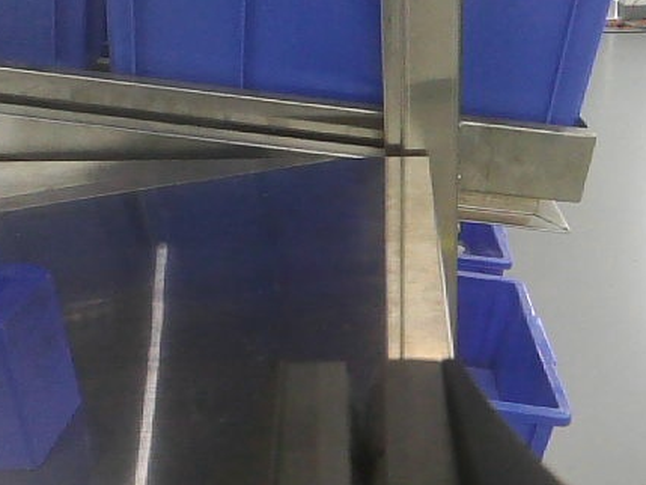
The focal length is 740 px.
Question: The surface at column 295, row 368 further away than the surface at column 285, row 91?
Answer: No.

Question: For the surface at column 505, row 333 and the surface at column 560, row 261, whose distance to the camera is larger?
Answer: surface at column 560, row 261

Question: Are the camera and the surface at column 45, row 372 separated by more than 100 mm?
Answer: Yes.

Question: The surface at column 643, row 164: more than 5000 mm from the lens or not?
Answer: No.

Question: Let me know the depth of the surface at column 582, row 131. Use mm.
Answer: 630

